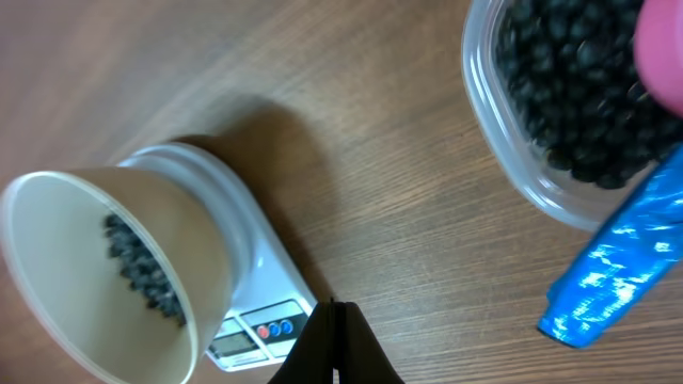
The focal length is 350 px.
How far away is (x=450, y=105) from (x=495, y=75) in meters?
0.072

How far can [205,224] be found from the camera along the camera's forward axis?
0.232 meters

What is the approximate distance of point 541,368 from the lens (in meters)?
0.240

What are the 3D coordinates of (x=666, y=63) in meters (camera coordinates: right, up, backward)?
(0.114, 0.044, -0.119)

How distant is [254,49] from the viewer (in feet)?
0.771

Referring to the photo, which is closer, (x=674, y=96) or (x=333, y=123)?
(x=674, y=96)

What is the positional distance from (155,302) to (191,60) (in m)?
0.202

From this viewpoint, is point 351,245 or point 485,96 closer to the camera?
point 485,96

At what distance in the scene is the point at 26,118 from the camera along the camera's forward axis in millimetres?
352

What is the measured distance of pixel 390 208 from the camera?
0.785ft

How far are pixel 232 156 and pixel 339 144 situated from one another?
0.092 m

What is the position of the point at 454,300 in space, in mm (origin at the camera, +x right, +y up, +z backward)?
(83, -78, -246)

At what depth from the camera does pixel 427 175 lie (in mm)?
222

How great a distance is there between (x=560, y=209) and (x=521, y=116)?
0.148 ft

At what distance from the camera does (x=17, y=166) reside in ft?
1.275

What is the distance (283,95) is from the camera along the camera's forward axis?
9.42 inches

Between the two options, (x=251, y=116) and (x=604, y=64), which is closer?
(x=604, y=64)

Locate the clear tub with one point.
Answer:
(493, 139)
